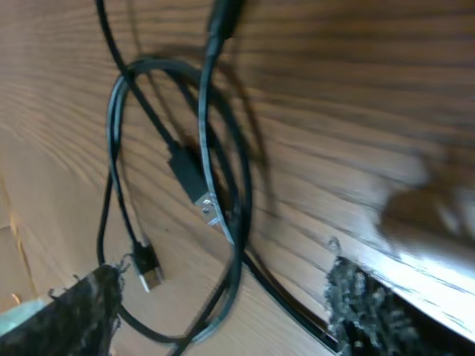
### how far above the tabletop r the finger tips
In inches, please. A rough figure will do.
2 in

